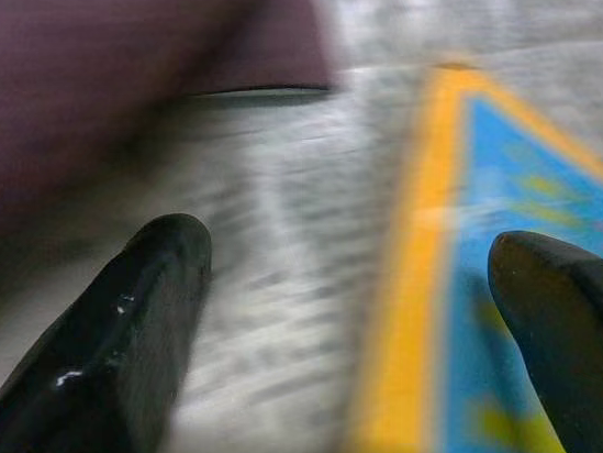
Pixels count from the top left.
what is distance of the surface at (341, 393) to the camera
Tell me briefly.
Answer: It's 9.0 centimetres away.
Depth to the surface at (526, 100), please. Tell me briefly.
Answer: 16.3 centimetres.
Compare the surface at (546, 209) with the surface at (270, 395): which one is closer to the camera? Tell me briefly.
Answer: The surface at (270, 395), I think.
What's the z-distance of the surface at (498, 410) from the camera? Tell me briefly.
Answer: Roughly 9.0 centimetres from the viewpoint.
